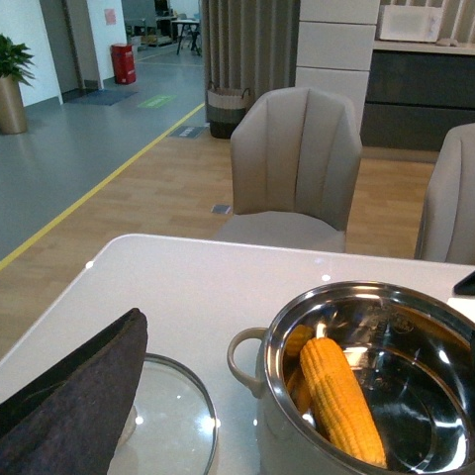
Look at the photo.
- teleop check: sideways distance from claw to the lid near (171, 440)? Report lengths in cm.
- It's 12.2 centimetres to the left.
- Give the straight-line distance between the corn near (341, 406) and the tool tip. Report lengths in cm.
- About 32.3 centimetres.
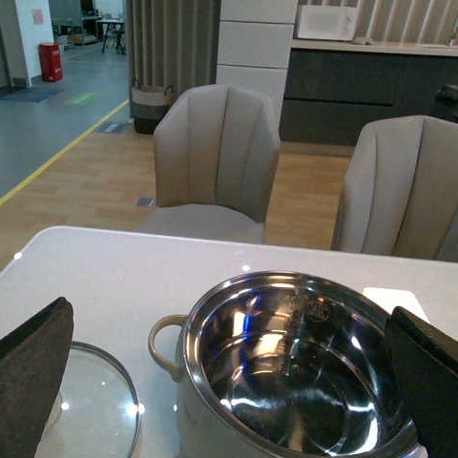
- teleop check: sideways distance from claw to the lid near (99, 420)? Report lengths in cm.
- It's 12.0 centimetres to the left.
- Give the straight-line distance between the pot near (281, 371) and the tool tip. Report lengths in cm.
- About 40.6 centimetres.
